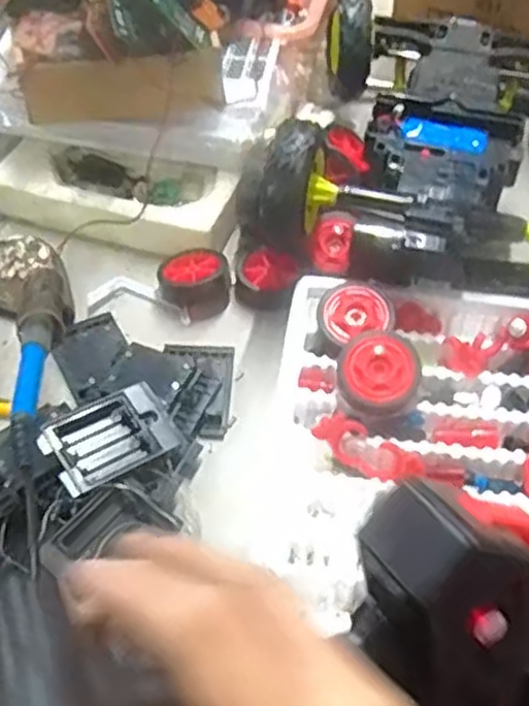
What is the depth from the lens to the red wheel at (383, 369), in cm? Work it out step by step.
Edge pixels: (378, 331), (378, 417)
Physical size across the line of sight ≈ 6.0 cm
Size in the image = 417 - 331 = 86 px
Focal length ≈ 760 px
Depth = focal length × physical size / size in the image = 760 × 6.0 / 86 = 53.0 cm
